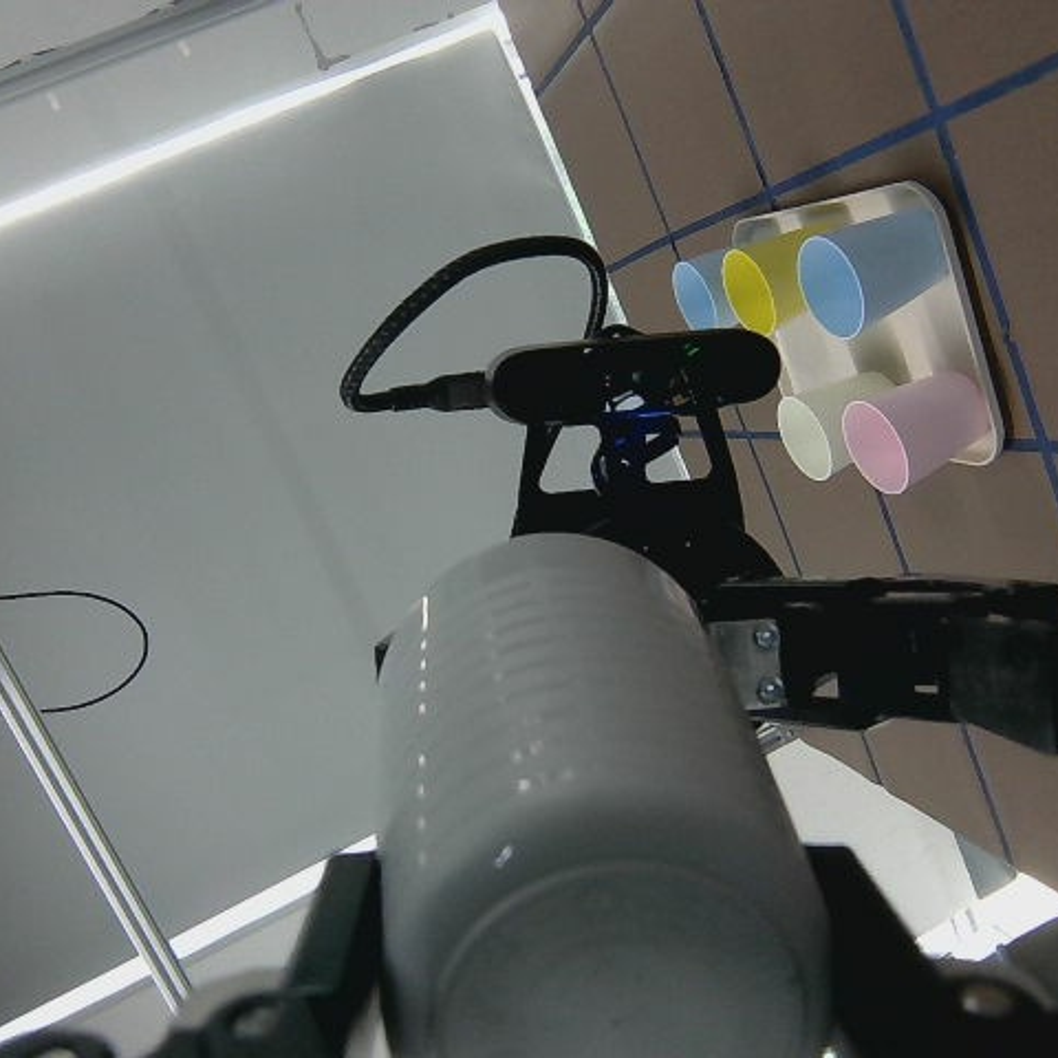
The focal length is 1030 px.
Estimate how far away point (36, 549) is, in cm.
174.9
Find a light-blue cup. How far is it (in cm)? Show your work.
Pixel: (873, 265)
Endpoints: (806, 296), (944, 250)
Apparent size = √((944 - 806)² + (296 - 250)²) = 145 px
Physical size ≈ 9.9 cm
Distance from the camera = focal length × physical size / apparent size = 1030 × 9.9 / 145 = 70.3 cm
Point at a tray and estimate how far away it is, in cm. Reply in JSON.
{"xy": [929, 336], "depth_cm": 78.7}
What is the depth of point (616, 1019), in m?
0.128
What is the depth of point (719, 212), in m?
1.012
